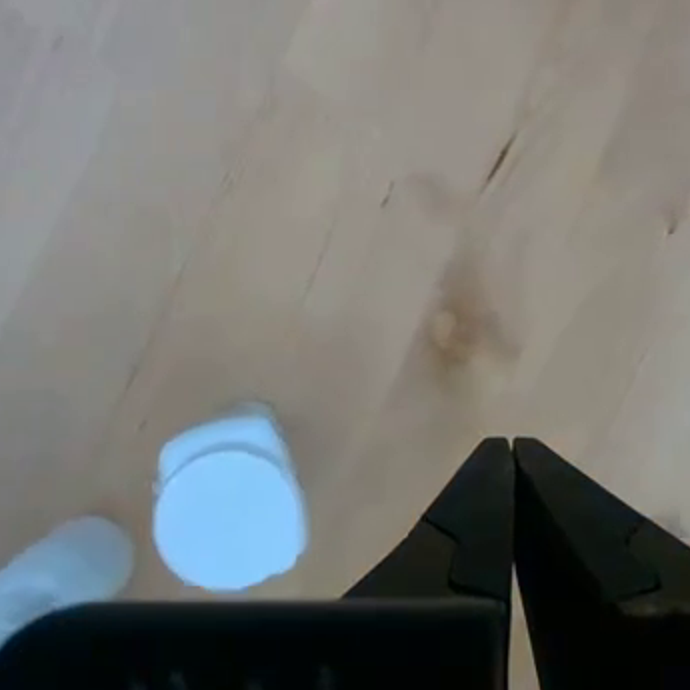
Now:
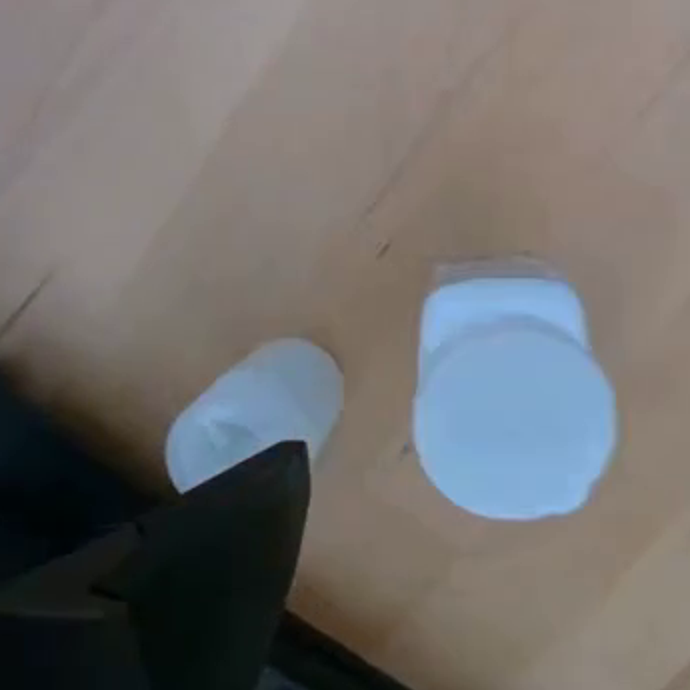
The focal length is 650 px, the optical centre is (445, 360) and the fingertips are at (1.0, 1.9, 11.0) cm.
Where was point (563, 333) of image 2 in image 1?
[253, 450]
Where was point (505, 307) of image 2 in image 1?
[213, 441]
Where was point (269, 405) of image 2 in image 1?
[57, 568]
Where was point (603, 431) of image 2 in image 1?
[296, 515]
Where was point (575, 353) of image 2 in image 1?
[260, 462]
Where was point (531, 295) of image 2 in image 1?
[229, 429]
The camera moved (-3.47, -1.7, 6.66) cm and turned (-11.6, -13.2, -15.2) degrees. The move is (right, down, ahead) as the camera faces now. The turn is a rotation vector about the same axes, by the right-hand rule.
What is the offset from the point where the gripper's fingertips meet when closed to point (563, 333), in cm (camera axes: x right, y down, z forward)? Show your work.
Same point in image 1: (253, 450)
Lens distortion: small
Without the rotation = (253, 450) rotated by (11.6, 13.2, 15.2) degrees = (408, 286)
Shift in x = 408 − 563 = -155 px
Pixels from centre = 408 − 445 = -37 px
Depth = (focal length × move right − pixels from centre × move ahead) ÷ shift = (650 × (-3.47) − (-37) × 6.66) ÷ (-155) = (-2255.5 − (-246.42)) ÷ (-155) = -2009.08 ÷ (-155) = 13.0 cm
Right of the camera = (x − centre x) × depth ÷ focal length = (563 − 445) × 13.0 ÷ 650 = 2.4 cm
Down from the camera = (y − centre y) × depth ÷ focal length = (333 − 360) × 13.0 ÷ 650 = -0.5 cm
From the fingertips = (right, down, depth) − fingertips = (2.4, -0.5, 13.0) − (1.0, 1.9, 11.0) = (1.4, -2.4, 2.0) cm
Between the fingers? no
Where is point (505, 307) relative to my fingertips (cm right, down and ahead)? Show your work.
Same point in image 1: (213, 441)
Lens distortion: small
Without the rotation = (213, 441) rotated by (11.6, 13.2, 15.2) degrees = (375, 268)
Shift in x = 375 − 505 = -130 px
Pixels from centre = 375 − 445 = -70 px
Depth = (focal length × move right − pixels from centre × move ahead) ÷ shift = (650 × (-3.47) − (-70) × 6.66) ÷ (-130) = (-2255.5 − (-466.2)) ÷ (-130) = -1789.3 ÷ (-130) = 13.8 cm
Right of the camera = (x − centre x) × depth ÷ focal length = (505 − 445) × 13.8 ÷ 650 = 1.3 cm
Down from the camera = (y − centre y) × depth ÷ focal length = (307 − 360) × 13.8 ÷ 650 = -1.1 cm
From the fingertips = (right, down, depth) − fingertips = (1.3, -1.1, 13.8) − (1.0, 1.9, 11.0) = (0.3, -3.0, 2.8) cm
Between the fingers? no
